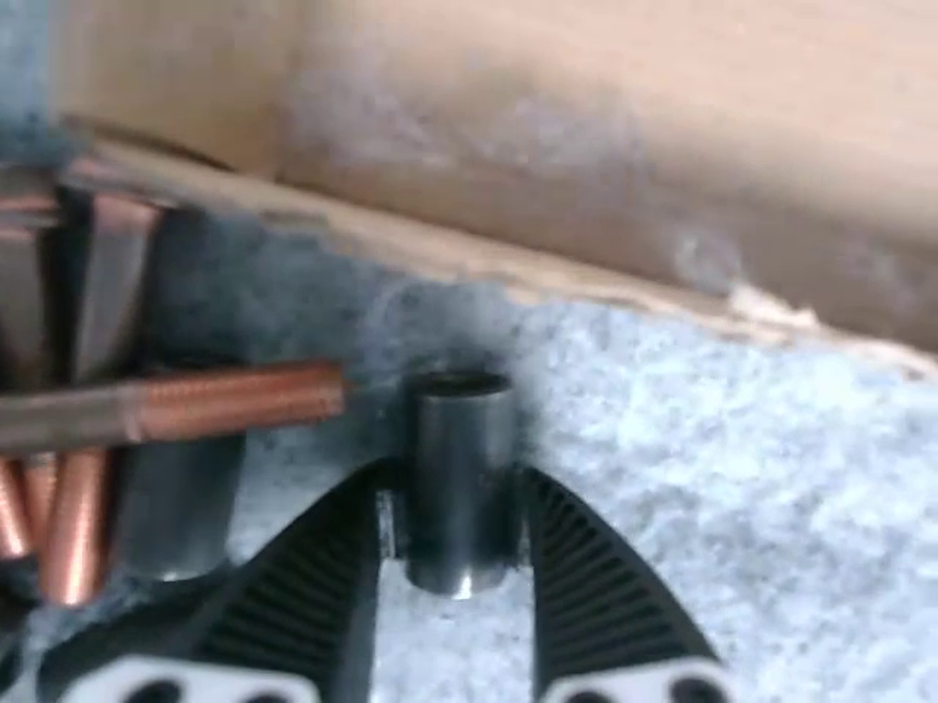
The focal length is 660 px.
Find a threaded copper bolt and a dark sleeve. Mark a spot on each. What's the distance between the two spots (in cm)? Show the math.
Threaded copper bolt: pixel (192, 403), depth ≈ 9.9 cm
Dark sleeve: pixel (458, 472), depth ≈ 10.6 cm
Difference in the image plane ≈ 4.1 cm
Depth difference = 10.6 − 9.9 = 0.7 cm
Straight-line distance = √(difference in the image plane² + depth difference²) = √(4.1² + 0.7²) = 4.2 cm
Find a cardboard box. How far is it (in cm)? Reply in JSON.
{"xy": [586, 147], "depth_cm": 11.2}
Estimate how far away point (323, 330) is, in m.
0.118
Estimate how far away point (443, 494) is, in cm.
10.7
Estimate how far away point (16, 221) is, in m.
0.101
